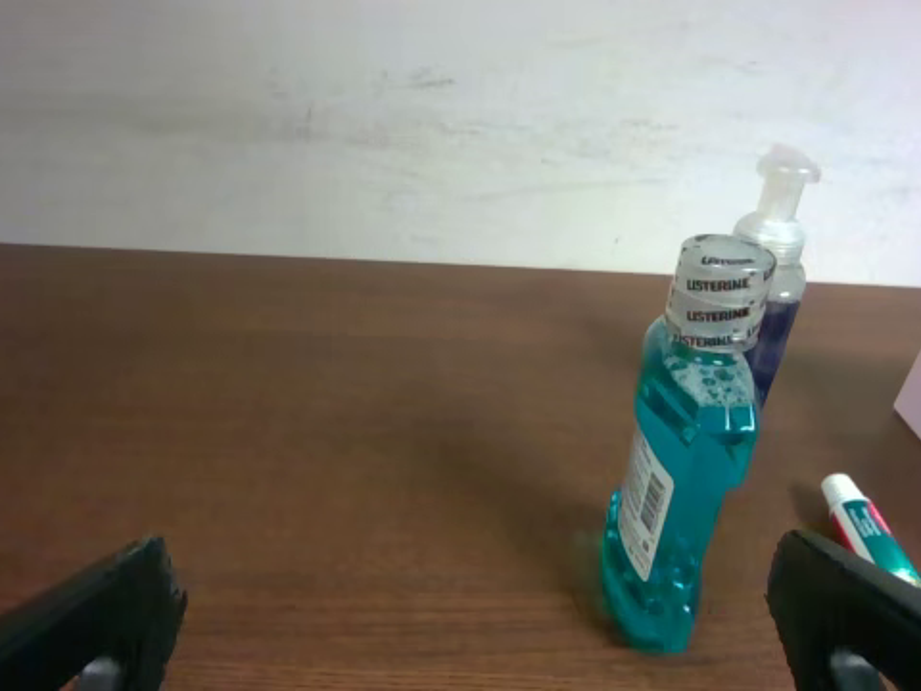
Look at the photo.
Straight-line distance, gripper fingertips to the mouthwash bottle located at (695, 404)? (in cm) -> 13.1
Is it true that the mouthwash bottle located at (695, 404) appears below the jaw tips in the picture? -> no
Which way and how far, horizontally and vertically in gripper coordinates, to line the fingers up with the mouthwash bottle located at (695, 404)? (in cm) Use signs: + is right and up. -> 7.1, -3.4
